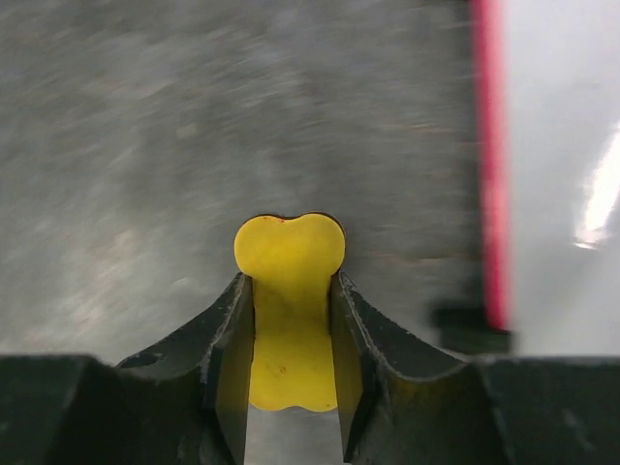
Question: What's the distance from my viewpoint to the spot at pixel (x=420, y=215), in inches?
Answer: 7.7

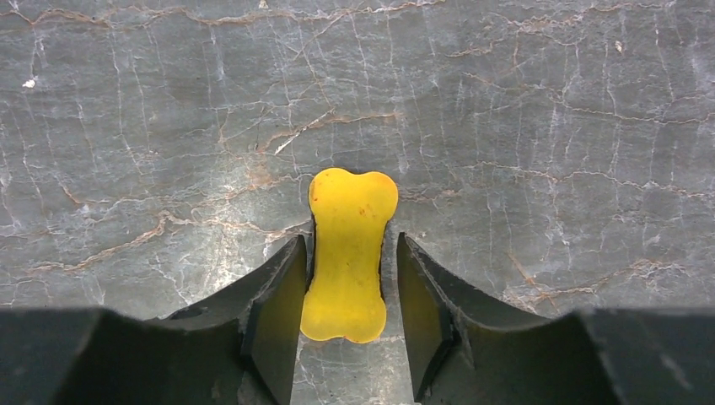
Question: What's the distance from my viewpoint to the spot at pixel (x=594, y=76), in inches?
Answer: 6.8

